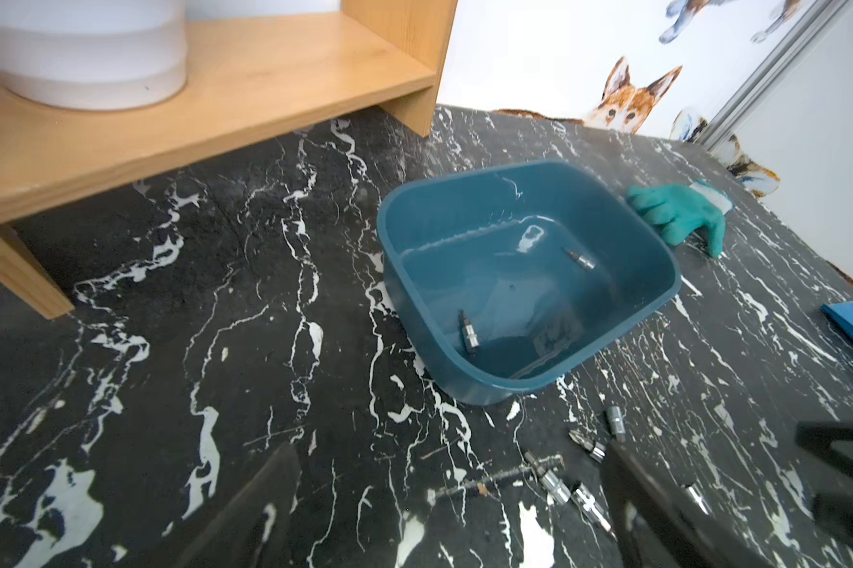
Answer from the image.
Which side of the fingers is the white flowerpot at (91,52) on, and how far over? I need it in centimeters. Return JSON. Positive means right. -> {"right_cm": -18.6}
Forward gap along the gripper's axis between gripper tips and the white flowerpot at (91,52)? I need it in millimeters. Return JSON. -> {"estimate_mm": 136}
